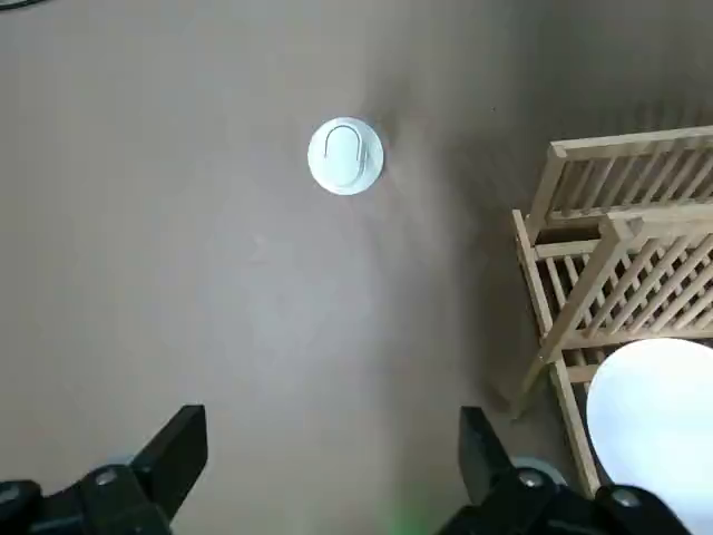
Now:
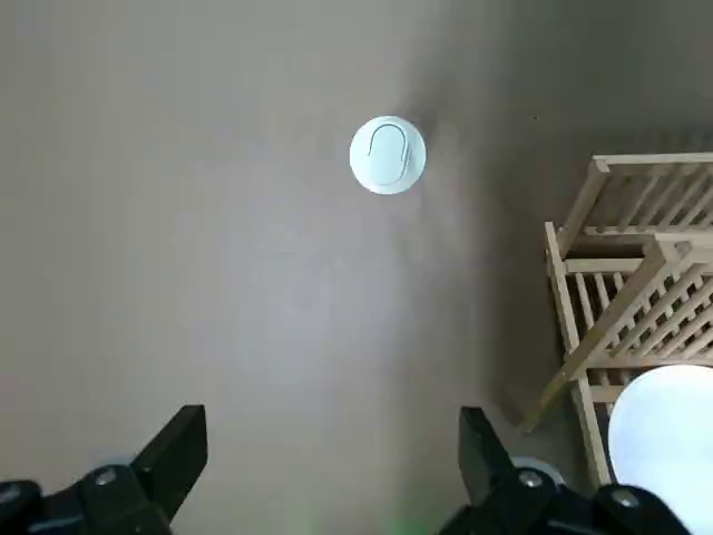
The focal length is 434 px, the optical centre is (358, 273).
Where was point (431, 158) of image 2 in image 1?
[392, 156]
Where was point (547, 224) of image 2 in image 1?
[514, 212]
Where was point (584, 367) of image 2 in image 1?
[559, 349]
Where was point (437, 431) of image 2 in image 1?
[425, 426]
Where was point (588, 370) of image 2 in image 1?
[564, 351]
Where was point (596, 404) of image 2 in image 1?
[574, 384]
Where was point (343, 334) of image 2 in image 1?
[323, 338]
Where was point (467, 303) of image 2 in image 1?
[443, 297]
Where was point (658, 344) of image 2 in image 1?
[629, 319]
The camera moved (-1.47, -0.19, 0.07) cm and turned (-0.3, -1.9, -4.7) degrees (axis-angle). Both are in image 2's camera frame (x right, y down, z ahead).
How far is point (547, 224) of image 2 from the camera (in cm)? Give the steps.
In image 1: (514, 212)
Lens distortion: small
Without the rotation = (514, 212) rotated by (0.3, 1.9, 4.7) degrees = (535, 223)
Shift in x = 535 - 547 = -12 px
Pixels from centre = 535 - 358 = 177 px
Depth = (focal length × move right - pixels from centre × move ahead) / shift = (434 × (-1.47) - 177 × 0.07) / (-12) = (-637.98 - 12.39) / (-12) = -650.37 / (-12) = 54.2 cm
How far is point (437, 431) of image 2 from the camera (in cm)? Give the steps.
In image 1: (425, 426)
Lens distortion: small
Without the rotation = (425, 426) rotated by (0.3, 1.9, 4.7) degrees = (427, 430)
Shift in x = 427 - 437 = -10 px
Pixels from centre = 427 - 358 = 69 px
Depth = (focal length × move right - pixels from centre × move ahead) / shift = (434 × (-1.47) - 69 × 0.07) / (-10) = (-637.98 - 4.83) / (-10) = -642.81 / (-10) = 64.3 cm
